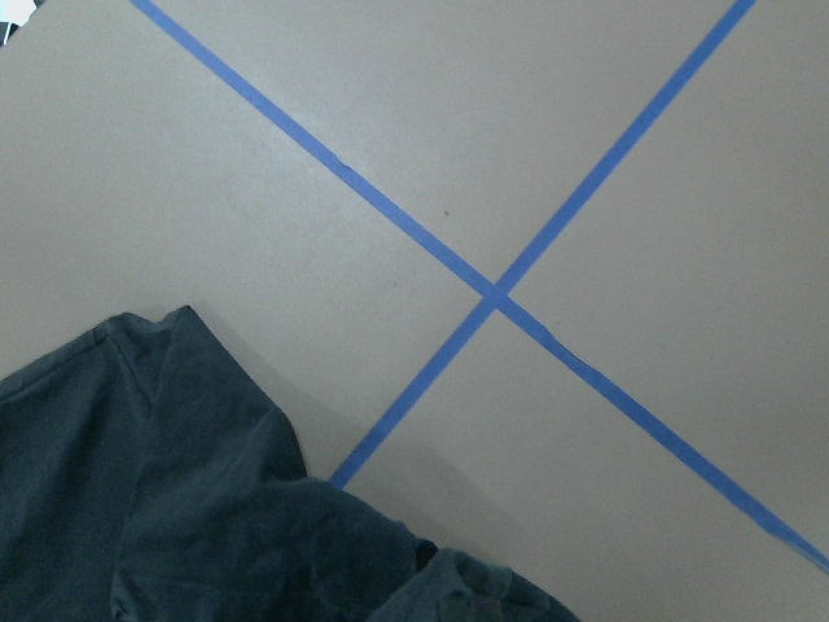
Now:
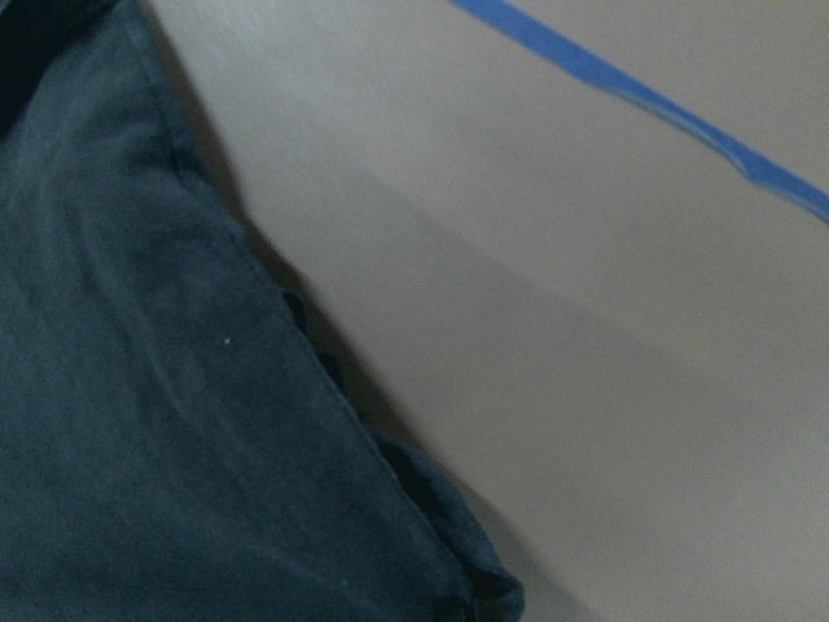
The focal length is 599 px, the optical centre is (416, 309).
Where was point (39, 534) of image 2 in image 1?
out of view
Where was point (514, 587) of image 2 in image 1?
out of view
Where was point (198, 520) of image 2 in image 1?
out of view
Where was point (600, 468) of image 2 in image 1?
out of view
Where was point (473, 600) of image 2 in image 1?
out of view
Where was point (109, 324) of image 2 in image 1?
out of view
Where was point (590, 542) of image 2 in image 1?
out of view
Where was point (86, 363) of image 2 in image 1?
out of view
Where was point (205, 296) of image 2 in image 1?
out of view
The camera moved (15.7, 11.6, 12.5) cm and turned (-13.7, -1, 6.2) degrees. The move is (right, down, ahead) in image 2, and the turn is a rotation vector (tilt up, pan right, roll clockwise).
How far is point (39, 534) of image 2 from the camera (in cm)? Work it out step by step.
In image 1: out of view, so can't triangulate
Depth by eye ~ 22.9 cm
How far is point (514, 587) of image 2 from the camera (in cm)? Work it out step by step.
In image 1: out of view, so can't triangulate
Depth by eye ~ 17.8 cm
